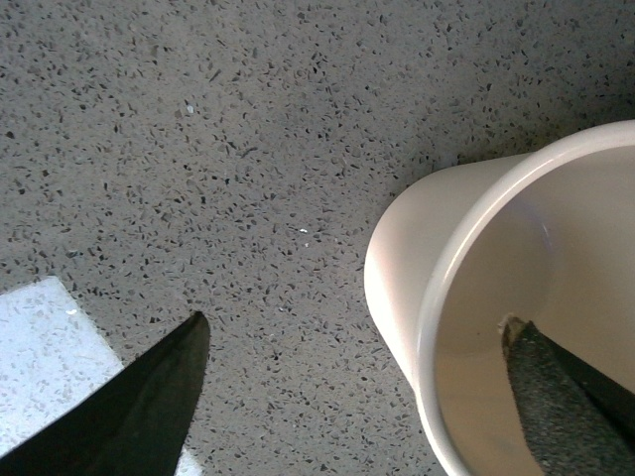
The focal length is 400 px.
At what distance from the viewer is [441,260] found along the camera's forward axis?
7.4 cm

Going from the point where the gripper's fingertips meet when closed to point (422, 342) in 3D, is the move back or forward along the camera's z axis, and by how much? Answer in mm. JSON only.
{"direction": "back", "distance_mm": 27}

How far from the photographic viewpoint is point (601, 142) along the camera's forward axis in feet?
0.23

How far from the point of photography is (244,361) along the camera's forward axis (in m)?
0.16

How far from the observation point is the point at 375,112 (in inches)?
6.12

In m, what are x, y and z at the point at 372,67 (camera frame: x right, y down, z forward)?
(0.022, -0.069, 0.153)

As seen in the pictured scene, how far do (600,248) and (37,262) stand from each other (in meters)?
0.21

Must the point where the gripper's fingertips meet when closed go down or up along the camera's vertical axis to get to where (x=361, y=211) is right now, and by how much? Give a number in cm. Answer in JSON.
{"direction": "up", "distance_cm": 3.4}

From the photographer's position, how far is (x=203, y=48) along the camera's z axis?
0.485 ft

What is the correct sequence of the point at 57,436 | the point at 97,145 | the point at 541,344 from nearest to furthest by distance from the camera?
the point at 57,436 < the point at 541,344 < the point at 97,145

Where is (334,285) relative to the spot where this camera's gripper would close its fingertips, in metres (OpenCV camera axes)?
(-0.001, -0.004, 0.061)

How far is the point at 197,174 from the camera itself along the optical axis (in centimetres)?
15.3

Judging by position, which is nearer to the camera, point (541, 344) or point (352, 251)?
point (541, 344)

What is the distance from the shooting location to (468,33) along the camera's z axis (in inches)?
6.11

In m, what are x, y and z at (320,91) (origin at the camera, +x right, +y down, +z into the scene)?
(0.002, -0.059, 0.153)

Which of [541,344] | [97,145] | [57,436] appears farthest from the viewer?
[97,145]

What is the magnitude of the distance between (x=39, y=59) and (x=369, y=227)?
0.14 meters

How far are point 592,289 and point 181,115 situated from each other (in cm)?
17.1

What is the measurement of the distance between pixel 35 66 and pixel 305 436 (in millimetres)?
180

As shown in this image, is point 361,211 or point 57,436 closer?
point 57,436

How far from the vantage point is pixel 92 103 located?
14.7cm

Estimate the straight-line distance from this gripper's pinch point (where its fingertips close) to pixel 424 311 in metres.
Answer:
0.03

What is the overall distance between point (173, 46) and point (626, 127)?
0.14 m

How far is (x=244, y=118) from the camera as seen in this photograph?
0.15 metres

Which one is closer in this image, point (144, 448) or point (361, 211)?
point (144, 448)

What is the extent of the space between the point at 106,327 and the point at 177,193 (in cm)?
6.1

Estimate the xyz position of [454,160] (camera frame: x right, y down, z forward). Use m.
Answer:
(0.056, -0.034, 0.160)
